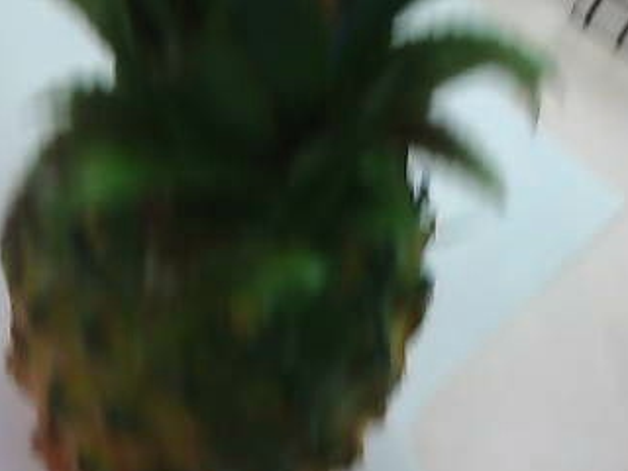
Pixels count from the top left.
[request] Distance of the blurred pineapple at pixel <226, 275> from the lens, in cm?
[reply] About 16.5 cm
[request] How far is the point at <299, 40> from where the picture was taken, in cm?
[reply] About 13.2 cm
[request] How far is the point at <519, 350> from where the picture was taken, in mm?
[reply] About 316 mm
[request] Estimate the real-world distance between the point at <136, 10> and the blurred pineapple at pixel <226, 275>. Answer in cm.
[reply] About 5.0 cm
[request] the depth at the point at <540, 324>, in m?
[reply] About 0.324 m
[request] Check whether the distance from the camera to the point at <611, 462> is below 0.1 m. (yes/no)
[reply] No
